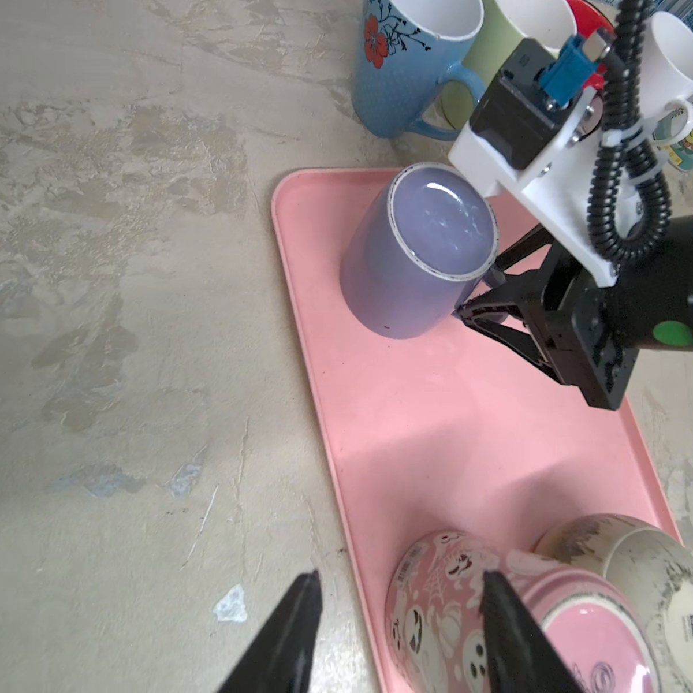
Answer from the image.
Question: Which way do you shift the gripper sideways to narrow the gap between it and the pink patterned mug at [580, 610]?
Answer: right

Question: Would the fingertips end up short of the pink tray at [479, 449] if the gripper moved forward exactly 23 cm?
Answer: no

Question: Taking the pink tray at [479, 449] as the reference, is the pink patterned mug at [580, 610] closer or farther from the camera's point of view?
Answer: closer

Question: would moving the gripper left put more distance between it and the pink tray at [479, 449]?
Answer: yes

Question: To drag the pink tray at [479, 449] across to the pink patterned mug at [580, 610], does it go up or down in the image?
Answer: down

